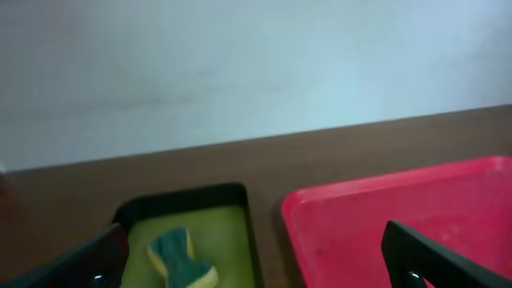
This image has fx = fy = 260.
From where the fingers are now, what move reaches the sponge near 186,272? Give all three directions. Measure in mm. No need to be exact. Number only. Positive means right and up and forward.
[-75, -172, 117]

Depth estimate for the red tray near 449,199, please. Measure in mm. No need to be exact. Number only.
378

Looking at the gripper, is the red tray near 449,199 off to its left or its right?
right

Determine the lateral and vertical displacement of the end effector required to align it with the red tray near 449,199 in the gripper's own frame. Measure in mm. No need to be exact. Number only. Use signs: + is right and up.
[283, -167]

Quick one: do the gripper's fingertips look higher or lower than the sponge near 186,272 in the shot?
higher

